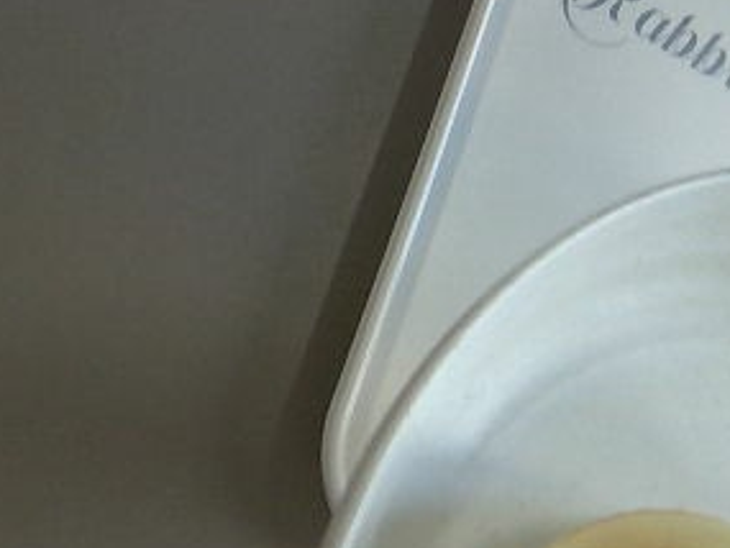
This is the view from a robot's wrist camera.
1. Find the distance between the point at column 405, row 421 and the camera. Report lengths in inches. Just the number.
7.7
2. How far is the point at column 403, row 308 from where the picture was taken (inches)? Just the number.
12.3
3. Compute the norm of the vector from the point at column 106, row 434 to the point at column 55, row 62. Report lengths in inches. Just the number.
3.5
4. What is the distance between the camera and the point at column 55, row 62 (inches)? Just the number.
10.9
